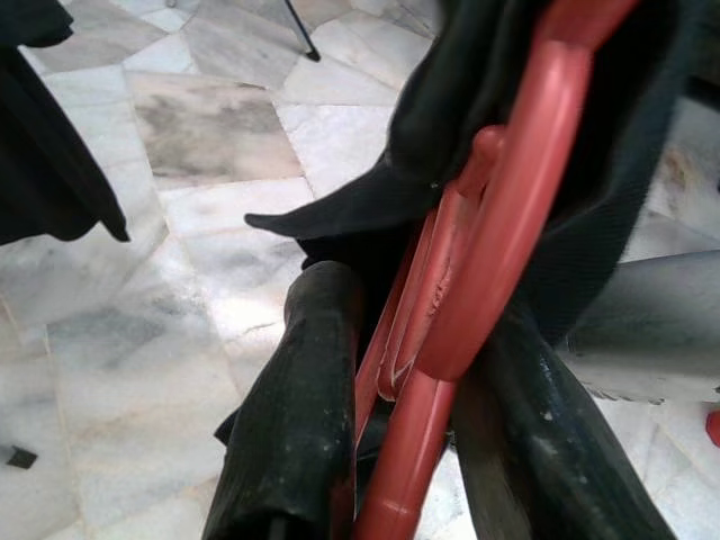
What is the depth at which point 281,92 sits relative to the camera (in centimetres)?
114.9

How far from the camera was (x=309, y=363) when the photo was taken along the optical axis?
0.198 ft

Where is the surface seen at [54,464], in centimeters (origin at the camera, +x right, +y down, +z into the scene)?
(-49.1, 31.4, 72.8)

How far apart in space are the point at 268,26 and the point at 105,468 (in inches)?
44.16

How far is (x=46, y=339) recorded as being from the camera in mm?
817

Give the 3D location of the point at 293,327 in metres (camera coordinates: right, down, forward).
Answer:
(-0.011, 0.009, 0.069)

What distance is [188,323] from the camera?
2.816 feet

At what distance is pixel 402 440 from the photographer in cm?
6.4

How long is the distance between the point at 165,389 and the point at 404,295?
81.9 cm

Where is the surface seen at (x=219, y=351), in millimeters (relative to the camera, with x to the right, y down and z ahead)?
(-263, 155, 843)

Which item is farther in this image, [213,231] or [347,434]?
[213,231]

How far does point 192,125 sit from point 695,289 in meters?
1.064

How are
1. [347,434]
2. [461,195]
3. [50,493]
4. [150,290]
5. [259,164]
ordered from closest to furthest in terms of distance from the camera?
[347,434], [461,195], [50,493], [150,290], [259,164]

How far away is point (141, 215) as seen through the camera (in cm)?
94.5

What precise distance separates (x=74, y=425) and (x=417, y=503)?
0.879m

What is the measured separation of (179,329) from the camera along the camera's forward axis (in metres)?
0.852

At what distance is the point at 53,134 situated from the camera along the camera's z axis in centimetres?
56.2

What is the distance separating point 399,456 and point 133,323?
897 millimetres

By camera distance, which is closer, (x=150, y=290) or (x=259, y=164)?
(x=150, y=290)

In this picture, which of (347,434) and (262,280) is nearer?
(347,434)

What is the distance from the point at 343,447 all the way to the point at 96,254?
991 mm

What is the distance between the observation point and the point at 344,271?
0.087 meters

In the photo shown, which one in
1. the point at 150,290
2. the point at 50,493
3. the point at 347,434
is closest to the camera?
the point at 347,434
